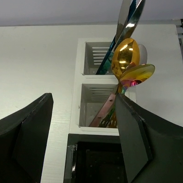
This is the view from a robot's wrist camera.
Query: is the gripper right of the gold spoon @ (126, 56)
a: No b: Yes
Result: a
Query: What side-to-side motion aligns the claw with the white container @ (77, 82), in centimetres? Roughly is fine.
Result: 1 centimetre left
Query: Forward distance along the approach axis, fingertips to the gold spoon @ (126, 56)?
a: 13 centimetres b: 23 centimetres c: 7 centimetres
Result: a
